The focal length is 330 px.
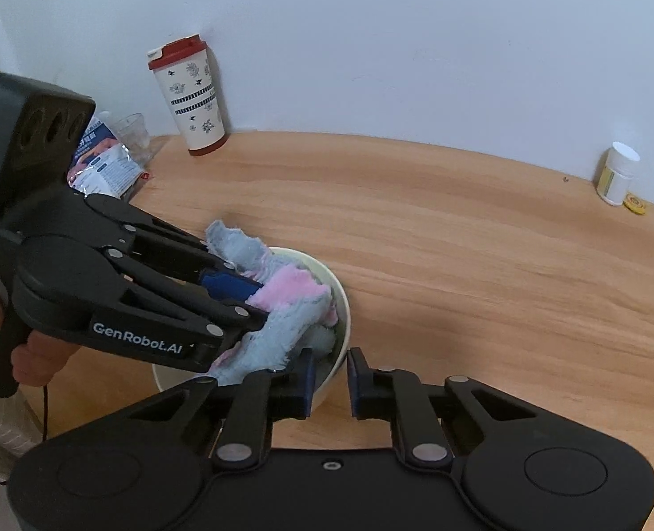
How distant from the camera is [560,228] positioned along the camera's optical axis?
0.274 m

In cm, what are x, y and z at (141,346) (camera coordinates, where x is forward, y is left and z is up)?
(9.9, 6.4, -2.7)

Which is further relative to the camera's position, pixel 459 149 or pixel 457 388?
pixel 459 149

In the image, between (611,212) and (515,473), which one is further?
(611,212)

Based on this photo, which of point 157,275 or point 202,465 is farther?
point 157,275

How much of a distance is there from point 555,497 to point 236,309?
138 millimetres

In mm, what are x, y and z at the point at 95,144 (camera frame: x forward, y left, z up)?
(394, 355, 190)

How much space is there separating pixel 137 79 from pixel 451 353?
68.2cm

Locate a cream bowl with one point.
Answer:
(342,315)

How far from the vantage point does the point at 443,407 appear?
8.7 cm

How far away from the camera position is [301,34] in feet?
1.148

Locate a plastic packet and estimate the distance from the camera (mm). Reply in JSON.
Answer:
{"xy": [103, 169], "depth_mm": 392}

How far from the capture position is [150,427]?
60mm

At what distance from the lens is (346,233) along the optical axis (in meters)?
0.312

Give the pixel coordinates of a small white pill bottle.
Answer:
(617,173)

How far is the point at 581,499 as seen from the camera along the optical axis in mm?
31

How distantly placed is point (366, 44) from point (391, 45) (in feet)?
0.101

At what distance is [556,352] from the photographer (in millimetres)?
197

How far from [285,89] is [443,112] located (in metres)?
0.222

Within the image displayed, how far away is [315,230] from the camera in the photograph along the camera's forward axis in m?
0.321

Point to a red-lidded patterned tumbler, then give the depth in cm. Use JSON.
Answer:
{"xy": [190, 97], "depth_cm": 40.6}
